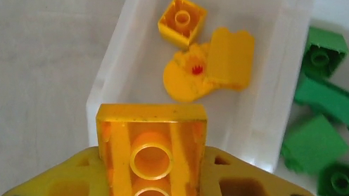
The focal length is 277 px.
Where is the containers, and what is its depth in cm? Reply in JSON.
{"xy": [118, 50], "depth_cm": 20.4}
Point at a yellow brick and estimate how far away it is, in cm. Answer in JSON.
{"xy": [151, 146], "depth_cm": 7.6}
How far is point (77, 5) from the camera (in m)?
0.303
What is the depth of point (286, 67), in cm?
18.5
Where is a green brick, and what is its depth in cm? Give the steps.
Pixel: (322, 117)
Edges: (286, 165), (334, 128)
Apparent size = √((334 - 286)² + (165 - 128)²) = 61 px
True size ≈ 4.8 cm
Depth = focal length · true size / apparent size = 277 · 4.8 / 61 = 21.8 cm
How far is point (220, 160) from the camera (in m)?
0.081
